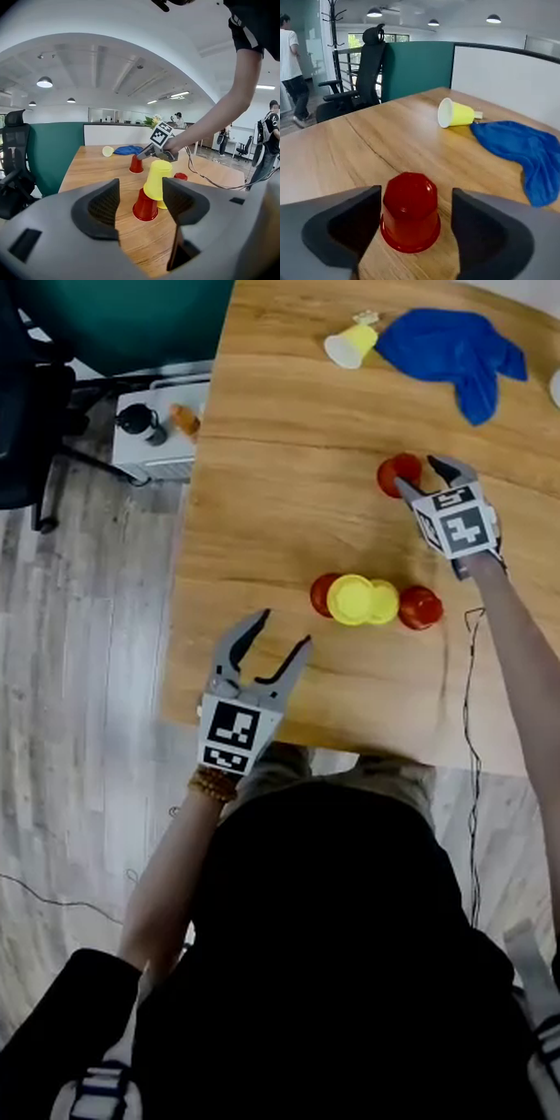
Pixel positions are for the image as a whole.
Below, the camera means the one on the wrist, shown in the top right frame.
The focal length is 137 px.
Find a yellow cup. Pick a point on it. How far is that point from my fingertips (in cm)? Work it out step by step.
Where the fingertips would meet: at (407, 188), depth ≈ 10.7 cm
Yellow cup: at (459, 114), depth ≈ 31.5 cm
Ahead = object depth - fingertip depth = 31.5 - 10.7 = 20.8 cm
Right of the fingertips ≈ 10.9 cm
Down from the fingertips ≈ -7.5 cm
Straight-line distance = sqrt(ahead^2 + right^2 + down^2) = sqrt(20.8^2 + 10.9^2 + (-7.5)^2) = 24.7 cm
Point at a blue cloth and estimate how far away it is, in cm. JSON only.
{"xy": [530, 152], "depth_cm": 23.5}
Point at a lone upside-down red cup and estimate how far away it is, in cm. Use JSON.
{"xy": [411, 203], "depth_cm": 10.0}
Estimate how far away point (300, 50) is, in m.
3.351
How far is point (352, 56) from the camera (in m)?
2.061
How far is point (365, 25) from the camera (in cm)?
428.5
